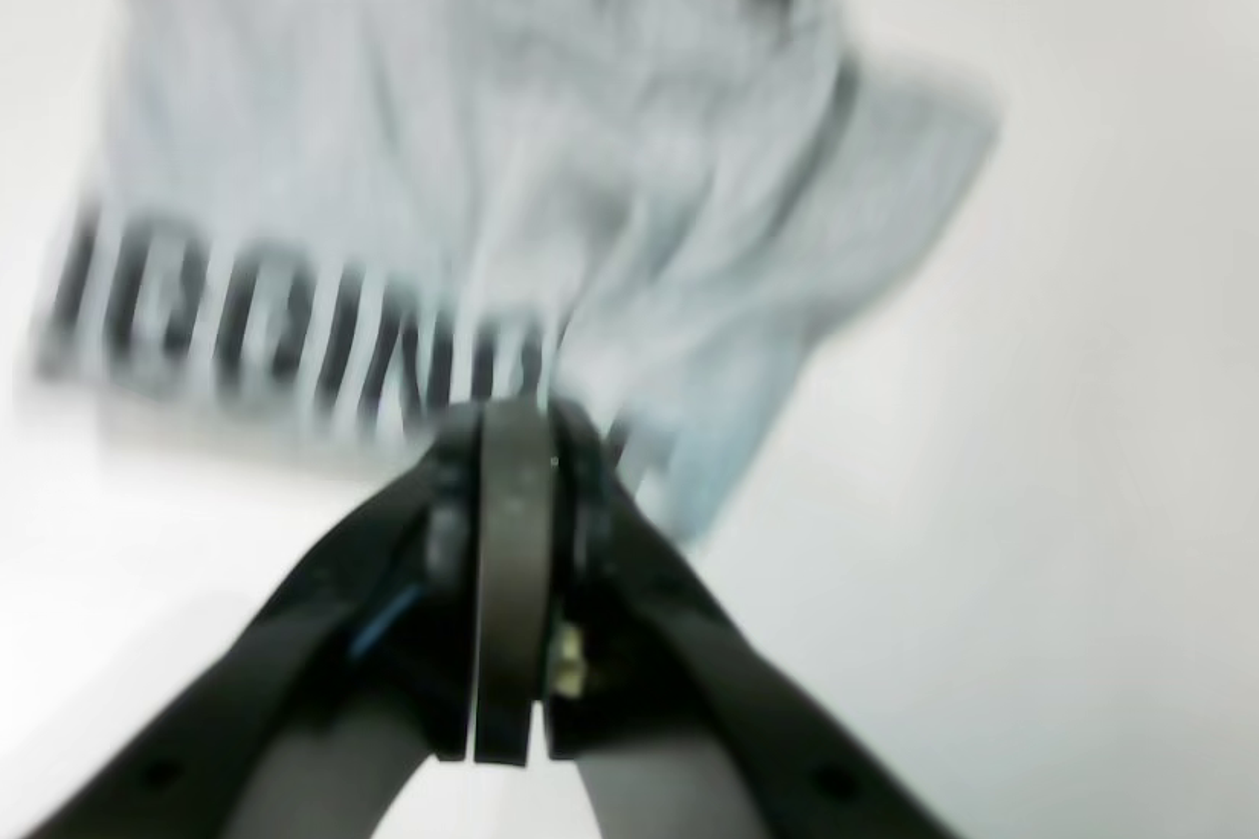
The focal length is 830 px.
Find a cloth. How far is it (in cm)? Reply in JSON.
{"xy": [537, 170], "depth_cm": 25.4}
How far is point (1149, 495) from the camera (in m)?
0.272
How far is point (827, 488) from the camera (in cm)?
25.1
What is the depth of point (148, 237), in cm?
23.3
